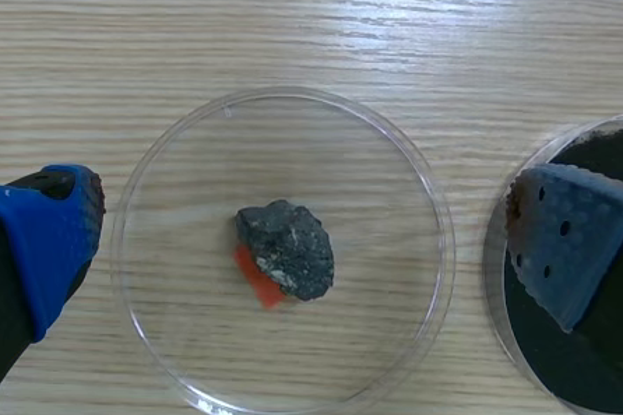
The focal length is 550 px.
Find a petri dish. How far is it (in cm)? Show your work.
Location: (296, 363)
Edge pixels: (208, 104), (359, 406)
Size in pixels = √((359 - 208)² + (406 - 104)²) = 338 px
Real size ≈ 9.7 cm
Distance from the camera = focal length · real size / size in pixels = 550 · 9.7 / 338 = 15.8 cm
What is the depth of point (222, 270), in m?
0.157
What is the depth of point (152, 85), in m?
0.157
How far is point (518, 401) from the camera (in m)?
0.159
